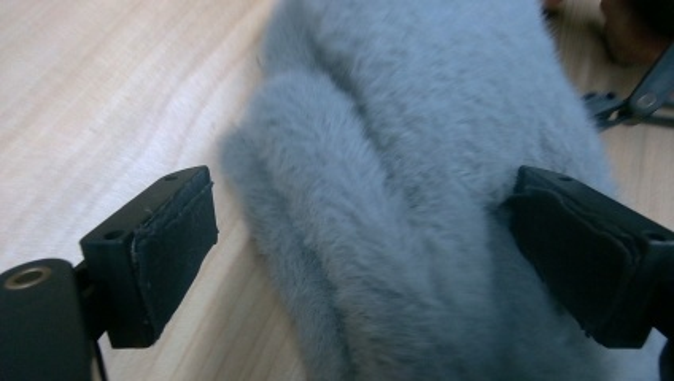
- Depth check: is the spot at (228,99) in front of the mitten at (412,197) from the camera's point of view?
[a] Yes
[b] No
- [b] No
